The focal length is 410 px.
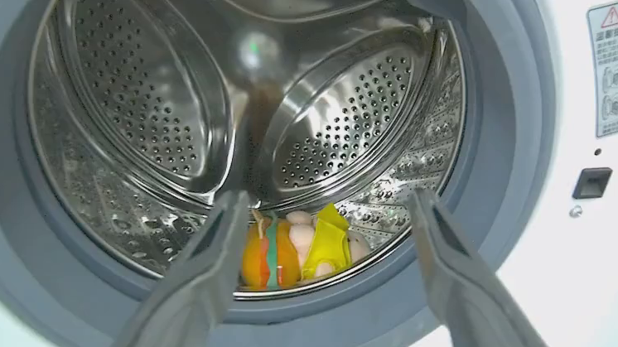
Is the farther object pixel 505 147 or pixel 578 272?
pixel 578 272

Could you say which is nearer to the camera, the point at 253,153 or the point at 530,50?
the point at 530,50

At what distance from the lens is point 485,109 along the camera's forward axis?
0.811 feet

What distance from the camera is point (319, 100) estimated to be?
61.2 centimetres

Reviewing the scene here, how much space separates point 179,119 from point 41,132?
0.303m

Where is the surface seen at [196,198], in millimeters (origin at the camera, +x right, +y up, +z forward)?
(-175, -39, 637)

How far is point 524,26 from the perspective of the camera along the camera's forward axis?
0.198 metres

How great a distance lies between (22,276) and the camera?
0.234 m

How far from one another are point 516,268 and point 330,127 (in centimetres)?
40.1

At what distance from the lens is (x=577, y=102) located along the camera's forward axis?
223mm

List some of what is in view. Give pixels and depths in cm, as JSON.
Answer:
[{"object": "drum", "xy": [301, 256], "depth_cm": 47.5}]

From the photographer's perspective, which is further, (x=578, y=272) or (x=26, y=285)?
(x=578, y=272)

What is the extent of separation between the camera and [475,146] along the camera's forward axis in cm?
26.9

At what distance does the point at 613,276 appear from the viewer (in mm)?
269

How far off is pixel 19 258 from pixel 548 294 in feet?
1.157

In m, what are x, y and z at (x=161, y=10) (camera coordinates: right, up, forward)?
(-0.185, 0.204, 0.518)

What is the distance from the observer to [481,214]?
268 mm

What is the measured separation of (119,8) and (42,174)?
1.044 ft
